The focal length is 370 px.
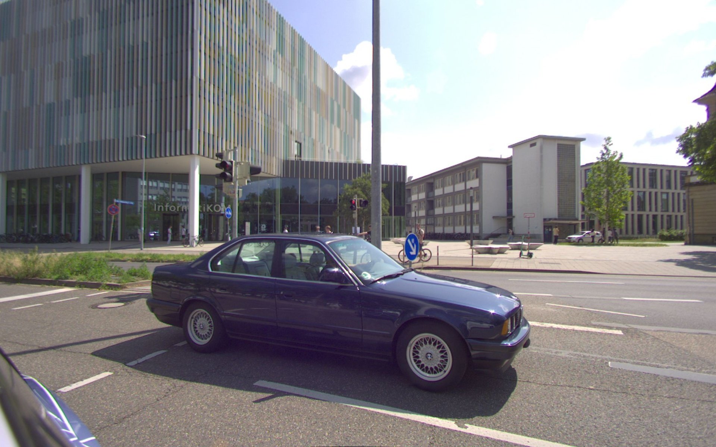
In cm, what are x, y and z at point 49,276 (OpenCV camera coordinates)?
(-839, 148, 1030)

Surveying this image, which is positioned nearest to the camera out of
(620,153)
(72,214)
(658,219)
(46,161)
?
(620,153)

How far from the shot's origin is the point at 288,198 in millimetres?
46998

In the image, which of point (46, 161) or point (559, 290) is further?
point (46, 161)

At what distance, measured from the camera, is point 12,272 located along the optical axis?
10.7m

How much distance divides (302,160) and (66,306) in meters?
45.6

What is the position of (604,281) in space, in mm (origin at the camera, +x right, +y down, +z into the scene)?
(8071, 1832, 11930)

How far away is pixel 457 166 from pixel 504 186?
7.35 m

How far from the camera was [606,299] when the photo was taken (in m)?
7.96

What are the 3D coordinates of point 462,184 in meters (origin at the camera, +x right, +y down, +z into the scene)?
(16.65, -5.59, 56.17)

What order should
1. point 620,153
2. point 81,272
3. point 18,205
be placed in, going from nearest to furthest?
point 81,272 → point 620,153 → point 18,205

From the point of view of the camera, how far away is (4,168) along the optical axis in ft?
140

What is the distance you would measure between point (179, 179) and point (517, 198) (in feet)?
145

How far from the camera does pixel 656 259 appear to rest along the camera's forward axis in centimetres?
1870

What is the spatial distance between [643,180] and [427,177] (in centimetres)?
3625

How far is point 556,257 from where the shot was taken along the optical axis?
66.7 ft

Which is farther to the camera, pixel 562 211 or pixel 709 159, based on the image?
pixel 562 211

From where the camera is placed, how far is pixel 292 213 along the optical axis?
47059mm

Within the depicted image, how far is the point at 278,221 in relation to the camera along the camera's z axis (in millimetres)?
46326

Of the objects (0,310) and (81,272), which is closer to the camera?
(0,310)

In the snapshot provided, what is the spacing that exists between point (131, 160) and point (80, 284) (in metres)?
30.9

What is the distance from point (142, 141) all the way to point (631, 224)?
238ft

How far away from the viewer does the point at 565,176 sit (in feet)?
155
